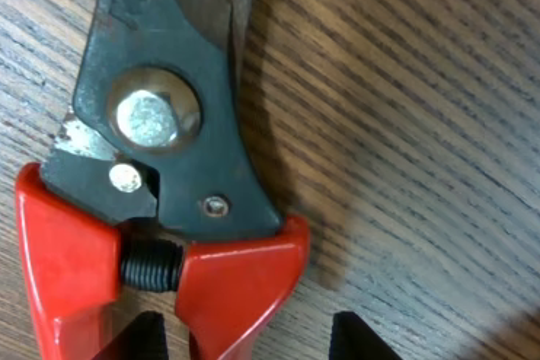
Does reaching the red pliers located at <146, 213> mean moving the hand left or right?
left

